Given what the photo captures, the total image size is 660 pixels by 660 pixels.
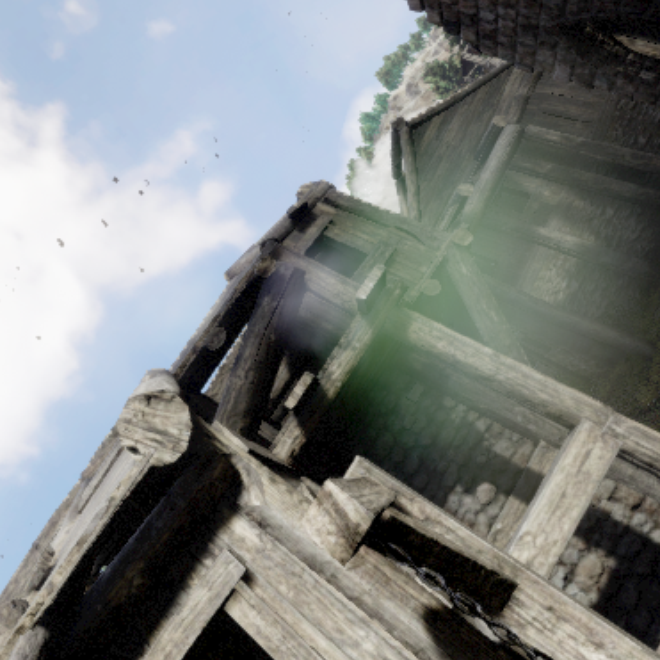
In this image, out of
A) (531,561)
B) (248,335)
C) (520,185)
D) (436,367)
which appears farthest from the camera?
(520,185)

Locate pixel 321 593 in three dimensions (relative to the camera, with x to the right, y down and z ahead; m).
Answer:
(-0.10, 1.89, 4.27)

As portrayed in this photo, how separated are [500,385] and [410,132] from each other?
14.4 meters

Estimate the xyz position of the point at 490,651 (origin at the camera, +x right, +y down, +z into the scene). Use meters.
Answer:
(0.99, 2.07, 4.03)

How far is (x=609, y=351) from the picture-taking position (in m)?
16.7

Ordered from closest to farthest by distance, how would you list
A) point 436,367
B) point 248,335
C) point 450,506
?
1. point 248,335
2. point 450,506
3. point 436,367

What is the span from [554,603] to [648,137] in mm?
18791

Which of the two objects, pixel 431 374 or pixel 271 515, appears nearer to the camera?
pixel 271 515

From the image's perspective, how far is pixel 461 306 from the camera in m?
10.7

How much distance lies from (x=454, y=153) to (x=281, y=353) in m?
14.1

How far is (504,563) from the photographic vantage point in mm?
2993

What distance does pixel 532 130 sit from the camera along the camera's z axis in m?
16.7

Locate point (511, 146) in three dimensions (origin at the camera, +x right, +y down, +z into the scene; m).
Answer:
(4.94, -5.18, 16.67)

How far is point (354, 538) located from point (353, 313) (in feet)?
19.0

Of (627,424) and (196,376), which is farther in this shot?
(196,376)

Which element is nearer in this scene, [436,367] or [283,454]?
[283,454]

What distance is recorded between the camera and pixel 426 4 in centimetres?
1254

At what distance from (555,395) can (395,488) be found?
428 centimetres

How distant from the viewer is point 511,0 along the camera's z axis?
36.6 feet

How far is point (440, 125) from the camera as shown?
19569 millimetres

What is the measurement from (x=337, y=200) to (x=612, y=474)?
603cm

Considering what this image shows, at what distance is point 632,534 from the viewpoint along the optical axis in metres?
8.37

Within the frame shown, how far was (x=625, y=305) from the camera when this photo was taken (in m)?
17.3
